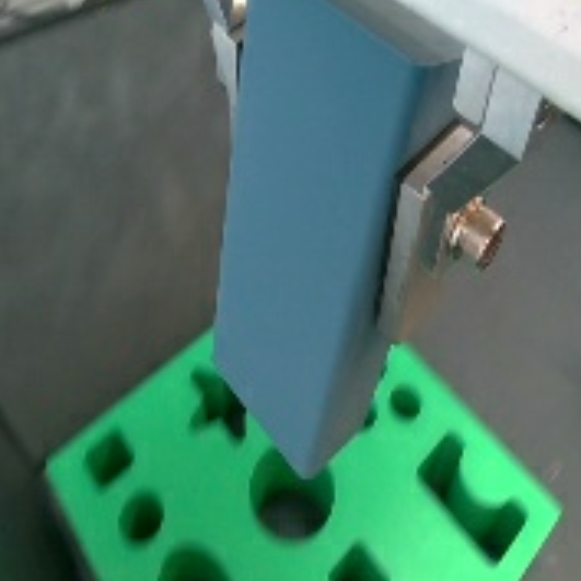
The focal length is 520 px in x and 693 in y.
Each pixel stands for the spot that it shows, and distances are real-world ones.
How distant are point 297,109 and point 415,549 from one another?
23.7 cm

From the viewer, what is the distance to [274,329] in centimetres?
14.7

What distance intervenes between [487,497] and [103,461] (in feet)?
0.814

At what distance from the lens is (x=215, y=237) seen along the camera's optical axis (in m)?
0.434

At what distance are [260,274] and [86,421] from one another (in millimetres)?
293

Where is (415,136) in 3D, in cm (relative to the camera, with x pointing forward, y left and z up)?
(10.6, -2.5, 2.3)

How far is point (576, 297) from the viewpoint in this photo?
0.471 m

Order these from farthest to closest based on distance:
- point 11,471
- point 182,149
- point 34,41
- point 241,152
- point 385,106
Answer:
point 182,149 > point 34,41 > point 11,471 > point 241,152 > point 385,106

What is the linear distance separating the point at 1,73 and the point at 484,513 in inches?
15.29

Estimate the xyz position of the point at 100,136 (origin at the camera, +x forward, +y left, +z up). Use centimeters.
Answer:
(39.0, 14.2, 8.6)

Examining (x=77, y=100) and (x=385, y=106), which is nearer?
(x=385, y=106)

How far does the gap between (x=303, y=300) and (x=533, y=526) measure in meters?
0.244

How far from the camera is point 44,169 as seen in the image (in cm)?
37.1

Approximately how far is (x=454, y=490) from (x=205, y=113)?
0.949 feet

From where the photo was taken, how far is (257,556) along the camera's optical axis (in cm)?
29.0

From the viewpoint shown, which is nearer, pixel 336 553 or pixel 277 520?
pixel 336 553

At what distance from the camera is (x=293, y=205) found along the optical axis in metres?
0.129

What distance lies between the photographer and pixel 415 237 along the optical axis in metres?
0.112

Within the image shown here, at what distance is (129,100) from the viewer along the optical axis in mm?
400

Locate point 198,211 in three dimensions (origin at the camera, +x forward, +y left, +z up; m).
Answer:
(0.426, 0.075, 0.048)

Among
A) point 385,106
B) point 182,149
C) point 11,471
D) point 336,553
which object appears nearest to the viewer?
point 385,106

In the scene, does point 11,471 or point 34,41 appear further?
point 34,41

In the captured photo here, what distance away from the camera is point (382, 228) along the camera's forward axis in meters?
0.116
